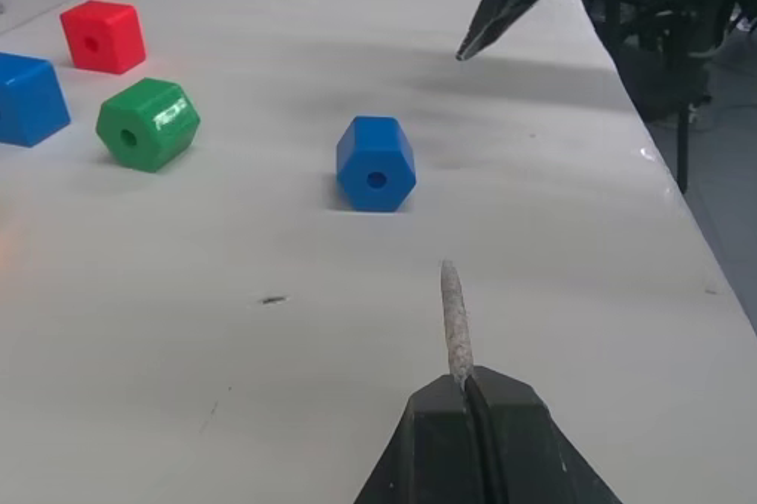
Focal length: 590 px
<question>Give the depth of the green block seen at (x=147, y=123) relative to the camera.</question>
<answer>Approximately 9.3 inches.</answer>
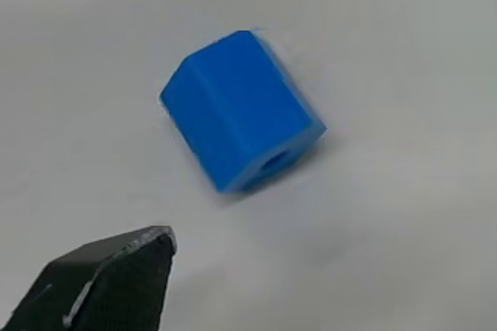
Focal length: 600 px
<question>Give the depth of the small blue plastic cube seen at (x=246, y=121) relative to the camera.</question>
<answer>Approximately 5.4 inches.</answer>
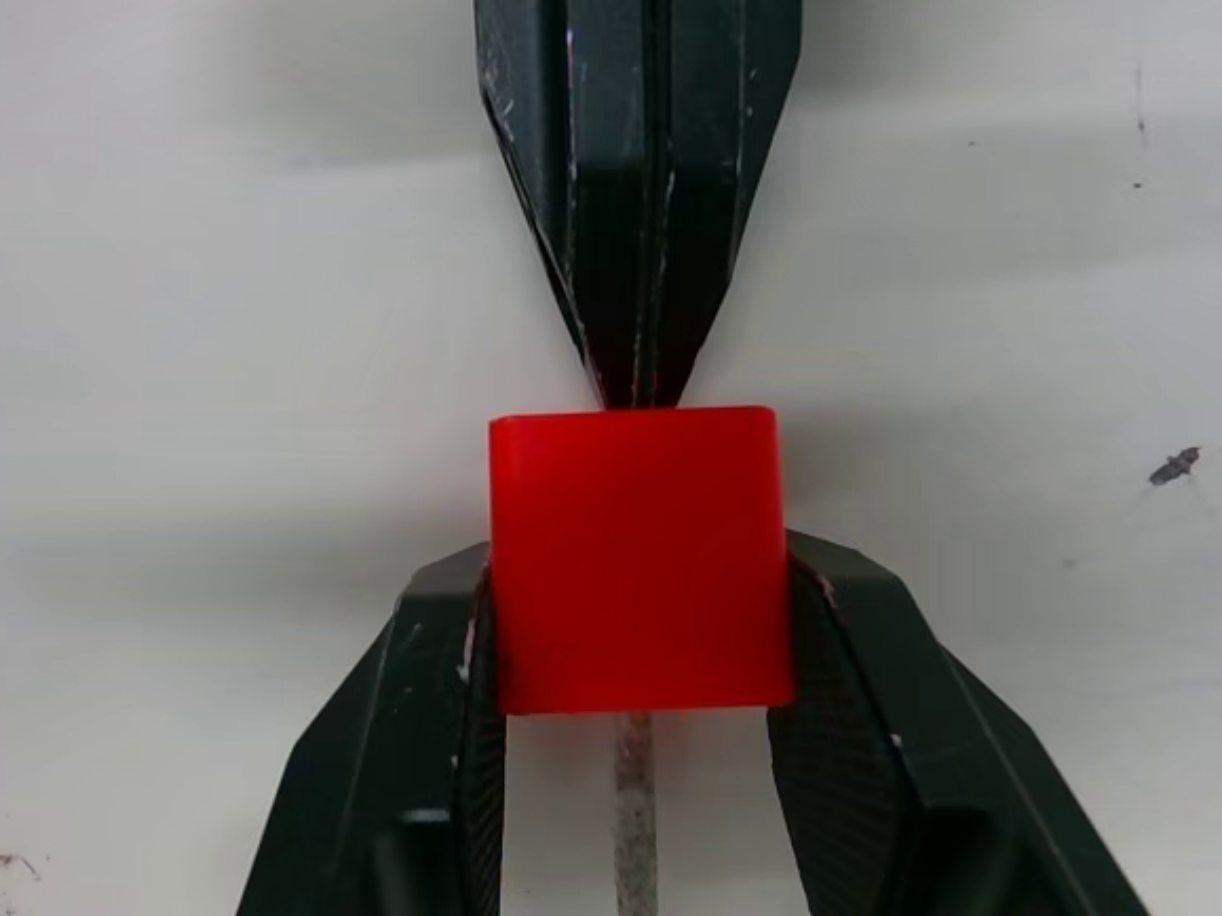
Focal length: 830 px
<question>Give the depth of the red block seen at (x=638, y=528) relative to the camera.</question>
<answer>Approximately 3.1 inches.</answer>
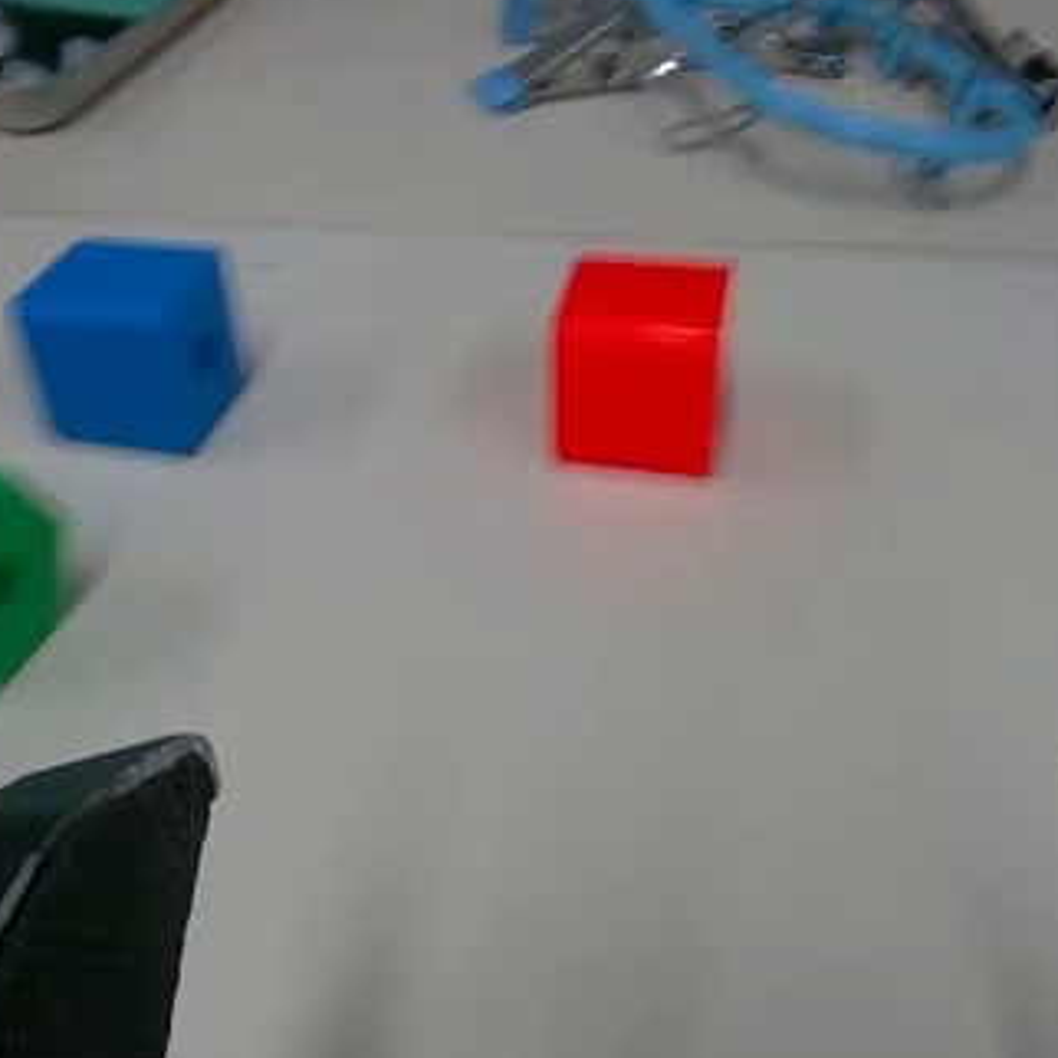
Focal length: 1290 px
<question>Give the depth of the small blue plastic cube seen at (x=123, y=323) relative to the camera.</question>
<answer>Approximately 8.6 inches.</answer>
